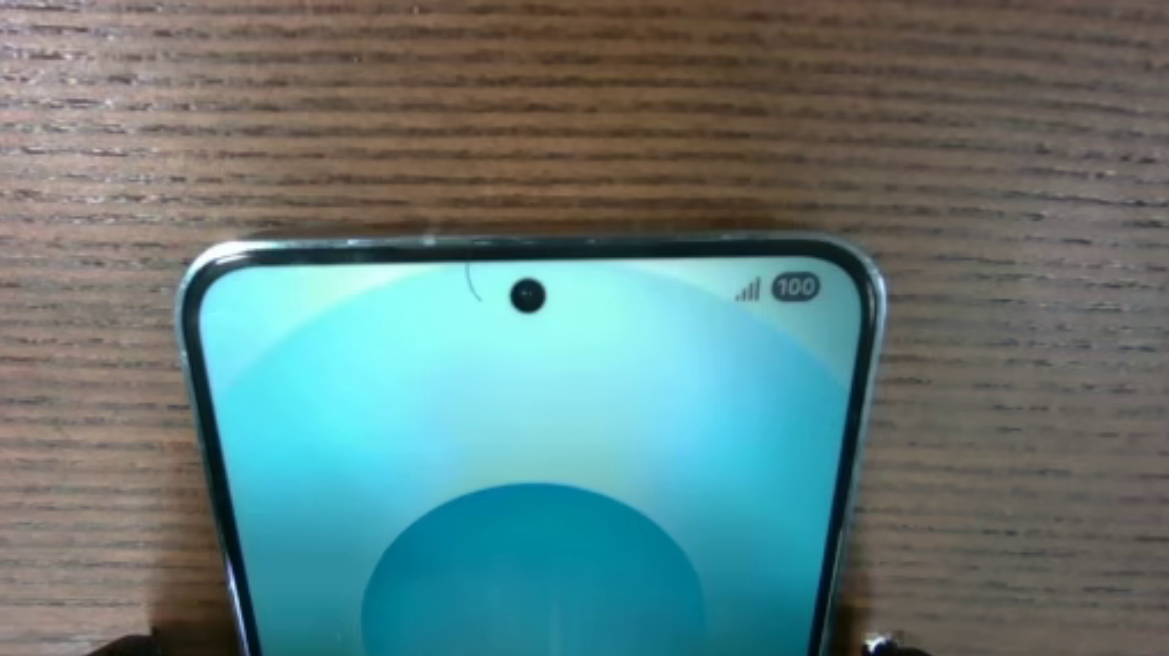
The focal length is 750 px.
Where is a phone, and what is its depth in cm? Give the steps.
Position in the image: (532, 424)
Edges: (219, 530), (841, 530)
Size in the image = 841 − 219 = 622 px
Actual size ≈ 7.0 cm
Depth = focal length × actual size ÷ size in the image = 750 × 7.0 ÷ 622 = 8.4 cm
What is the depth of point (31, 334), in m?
0.082
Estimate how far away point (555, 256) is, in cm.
7.3
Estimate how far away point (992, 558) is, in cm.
9.8
